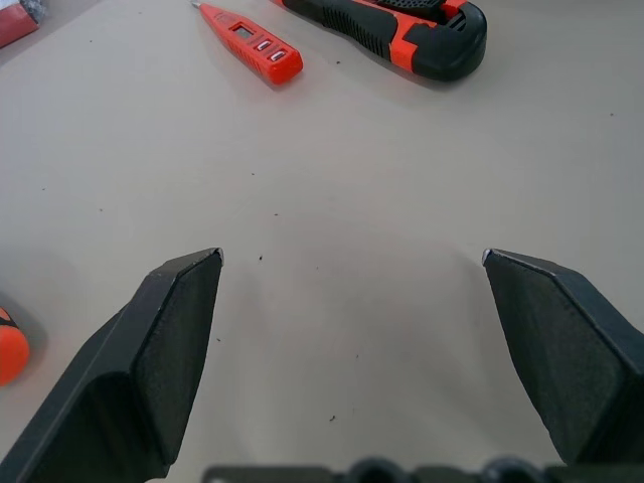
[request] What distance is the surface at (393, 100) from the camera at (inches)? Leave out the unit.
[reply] 6.1
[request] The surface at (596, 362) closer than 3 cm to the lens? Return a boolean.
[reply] False
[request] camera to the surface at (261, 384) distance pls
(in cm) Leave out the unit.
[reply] 10.6
